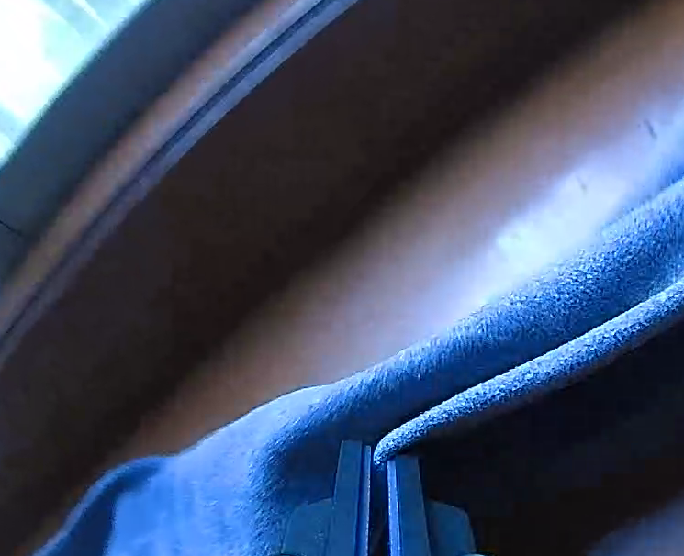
What's the length of the vector from the surface at (234,289) to the surface at (472,82)?

6.5 inches

What's the z-distance of the surface at (143,384) from the camera?

12.3 inches

What's farther from the viewpoint: the surface at (530,79) or the surface at (234,289)?

the surface at (234,289)

